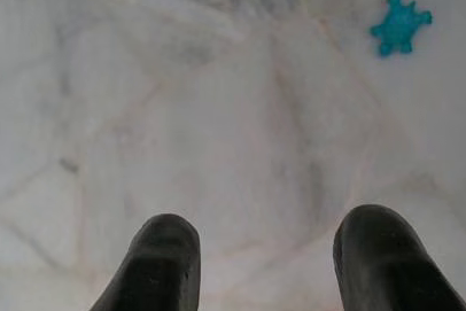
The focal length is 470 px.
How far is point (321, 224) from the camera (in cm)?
66.0
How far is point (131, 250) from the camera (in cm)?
8.6
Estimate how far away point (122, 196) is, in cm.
68.3
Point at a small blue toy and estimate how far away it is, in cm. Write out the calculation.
Location: (401, 23)
Edges: (381, 54), (414, 2)
Span in the image = √((414 − 381)² + (54 − 2)²) = 62 px
Real span ≈ 8.8 cm
Distance = focal length × real span ÷ span in the image = 470 × 8.8 ÷ 62 = 66.7 cm
